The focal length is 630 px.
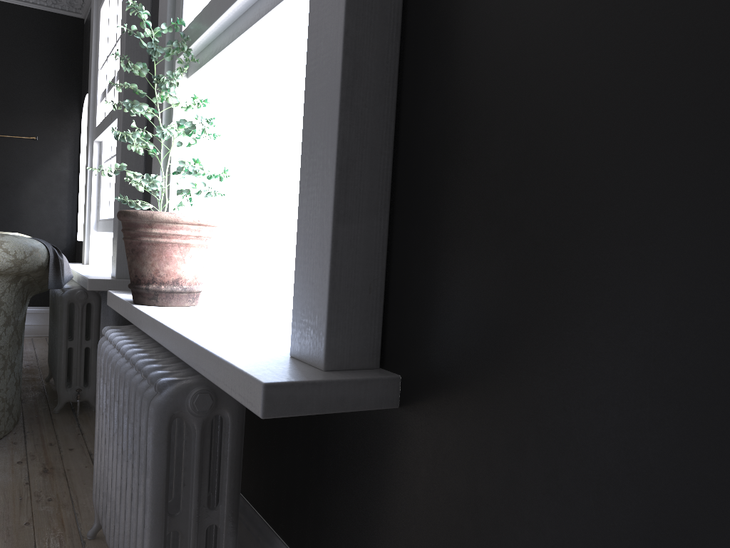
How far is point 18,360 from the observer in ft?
12.1

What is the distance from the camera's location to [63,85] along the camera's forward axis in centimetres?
693

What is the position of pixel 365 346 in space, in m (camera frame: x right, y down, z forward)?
(0.00, 0.13, 1.33)

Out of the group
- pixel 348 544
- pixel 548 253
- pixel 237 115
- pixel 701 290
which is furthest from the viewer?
pixel 237 115

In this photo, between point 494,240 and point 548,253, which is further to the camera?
point 494,240

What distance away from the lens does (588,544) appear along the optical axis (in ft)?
2.86

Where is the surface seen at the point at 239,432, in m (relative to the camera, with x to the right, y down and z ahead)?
(-0.33, 0.38, 1.65)

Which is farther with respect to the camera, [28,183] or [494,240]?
[28,183]

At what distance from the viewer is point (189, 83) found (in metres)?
2.67

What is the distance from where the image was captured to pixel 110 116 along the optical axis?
423 centimetres

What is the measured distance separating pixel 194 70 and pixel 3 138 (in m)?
5.24

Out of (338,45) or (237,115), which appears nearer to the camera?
(338,45)

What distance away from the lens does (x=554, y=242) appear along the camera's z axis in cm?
94

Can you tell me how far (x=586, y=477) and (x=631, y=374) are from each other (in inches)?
6.5

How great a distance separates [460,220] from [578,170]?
27cm

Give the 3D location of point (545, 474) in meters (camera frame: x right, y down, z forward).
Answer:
(0.27, 0.28, 0.94)

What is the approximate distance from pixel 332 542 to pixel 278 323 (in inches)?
28.9

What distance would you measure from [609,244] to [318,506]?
3.51 ft

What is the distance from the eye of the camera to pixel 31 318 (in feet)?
22.8

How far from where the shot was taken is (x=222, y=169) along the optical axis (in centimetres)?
285

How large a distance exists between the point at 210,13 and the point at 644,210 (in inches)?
72.6

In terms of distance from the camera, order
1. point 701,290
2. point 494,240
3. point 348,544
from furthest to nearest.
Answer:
1. point 348,544
2. point 494,240
3. point 701,290

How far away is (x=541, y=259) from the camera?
96cm
